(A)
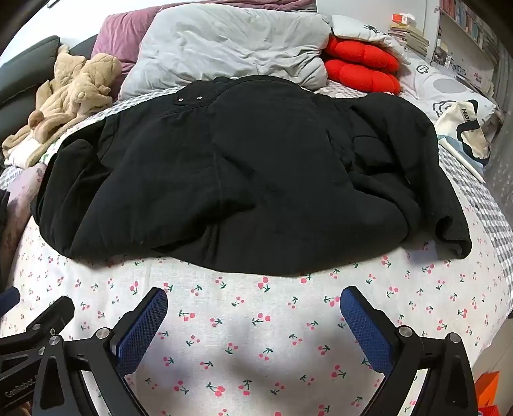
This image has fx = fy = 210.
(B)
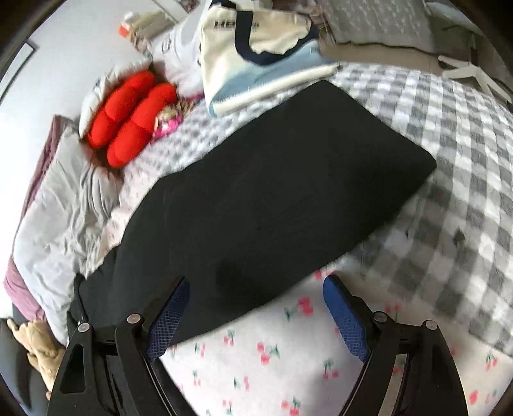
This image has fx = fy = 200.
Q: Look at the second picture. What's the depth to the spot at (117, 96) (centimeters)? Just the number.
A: 42.7
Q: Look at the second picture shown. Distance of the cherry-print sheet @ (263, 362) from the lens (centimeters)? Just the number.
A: 9.7
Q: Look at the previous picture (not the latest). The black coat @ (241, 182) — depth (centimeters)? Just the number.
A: 21.8
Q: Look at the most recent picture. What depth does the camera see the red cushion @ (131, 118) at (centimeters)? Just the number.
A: 48.3
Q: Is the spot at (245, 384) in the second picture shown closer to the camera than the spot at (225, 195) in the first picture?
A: Yes.
